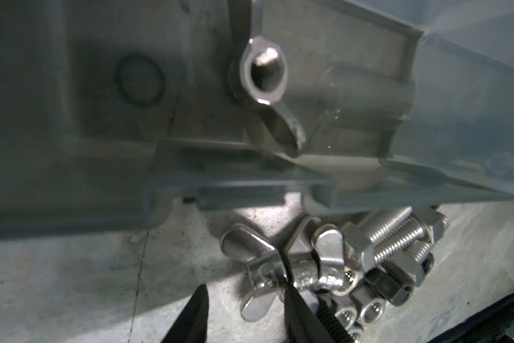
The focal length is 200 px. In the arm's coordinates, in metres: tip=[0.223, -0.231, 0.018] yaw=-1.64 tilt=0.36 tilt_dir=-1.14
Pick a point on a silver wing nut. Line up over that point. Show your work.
Silver wing nut: pixel (261, 274)
Going straight down, the gripper lands at: (236, 274)
Gap right in the picture ≈ 0.007 m
Gap up in the picture ≈ 0.011 m
Picture right, in the arm's axes = (cos(yaw), sin(yaw)) = (cos(-1.64), sin(-1.64)) = (-0.069, -0.998)
Picture up, in the arm's axes = (-sin(yaw), cos(yaw)) = (0.998, -0.069)
Move = gap right × picture right + gap up × picture up = 0.007 × (-0.069, -0.998) + 0.011 × (0.998, -0.069) = (0.010, -0.008) m
New position = tip + move = (0.223, -0.231) + (0.010, -0.008) = (0.233, -0.239) m
Length of the move = √(0.010² + (-0.008)²) = 0.013 m
Lined up already (within 0.02 m)? 0.013 < 0.02, so yes
